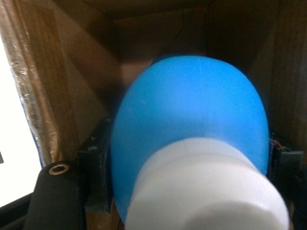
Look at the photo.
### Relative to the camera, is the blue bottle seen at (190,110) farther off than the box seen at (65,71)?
No

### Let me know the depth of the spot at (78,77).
4.0 inches

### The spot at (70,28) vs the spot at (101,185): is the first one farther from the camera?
Yes

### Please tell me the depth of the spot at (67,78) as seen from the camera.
3.6 inches

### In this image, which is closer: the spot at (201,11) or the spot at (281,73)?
The spot at (281,73)

